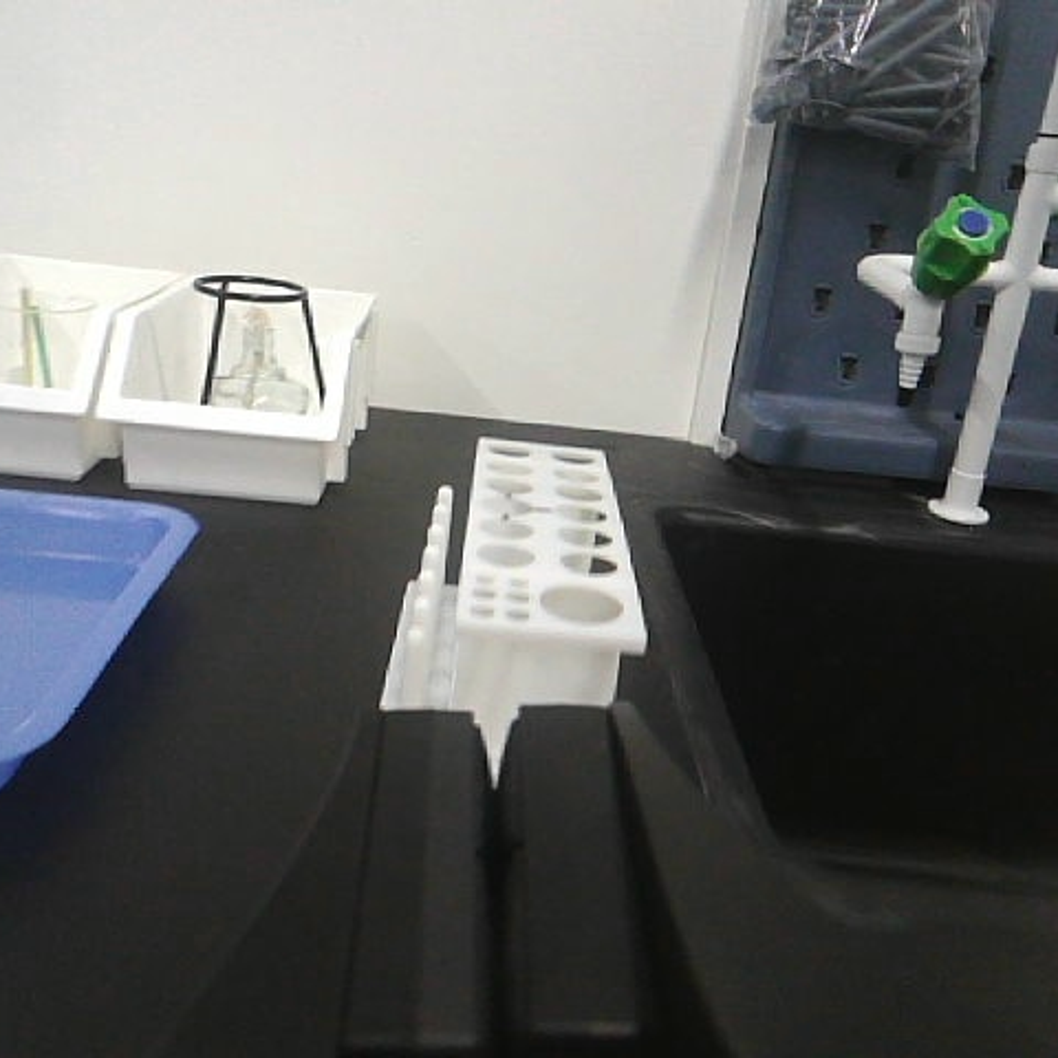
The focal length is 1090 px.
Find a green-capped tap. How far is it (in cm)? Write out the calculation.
Location: (962, 241)
Edges: (928, 227), (984, 269)
Apparent size = √((984 - 928)² + (269 - 227)²) = 70 px
Physical size ≈ 3.9 cm
Distance = focal length × physical size / apparent size = 1090 × 3.9 / 70 = 60.7 cm
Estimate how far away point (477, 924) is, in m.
0.084
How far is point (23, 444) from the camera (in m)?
0.728
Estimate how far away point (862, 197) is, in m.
0.896
